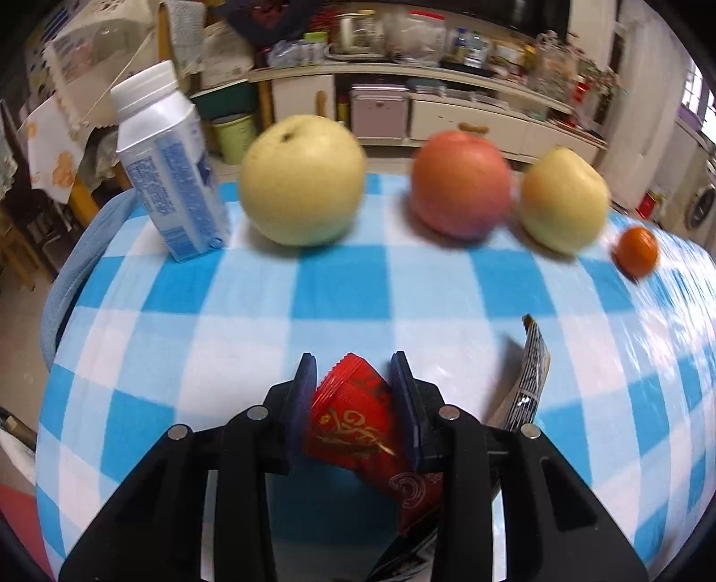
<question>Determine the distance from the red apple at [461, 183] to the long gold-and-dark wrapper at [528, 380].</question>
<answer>11.1cm.</answer>
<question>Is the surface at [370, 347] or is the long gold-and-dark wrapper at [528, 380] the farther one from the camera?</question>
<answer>The surface at [370, 347].</answer>
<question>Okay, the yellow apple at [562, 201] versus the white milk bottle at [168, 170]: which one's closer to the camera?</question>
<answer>The white milk bottle.</answer>
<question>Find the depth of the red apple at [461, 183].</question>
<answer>14.1cm.</answer>
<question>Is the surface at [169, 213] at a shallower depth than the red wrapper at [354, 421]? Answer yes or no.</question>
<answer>No.</answer>
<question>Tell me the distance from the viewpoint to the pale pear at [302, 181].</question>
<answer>13.4cm.</answer>
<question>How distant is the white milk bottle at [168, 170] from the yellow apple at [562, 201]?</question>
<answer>24.5cm.</answer>
